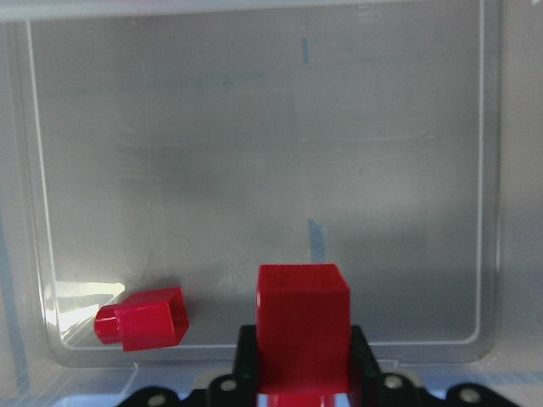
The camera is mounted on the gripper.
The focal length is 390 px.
Looking through the camera, point column 486, row 182 is about 26.5 centimeters away.
Between point column 404, row 174 and point column 276, row 275, the more distant from the lens is point column 404, row 174.
The z-distance from the camera to point column 49, row 292 is 29.0 centimeters.
The camera is separated from point column 427, row 253 by 27.2 centimeters.
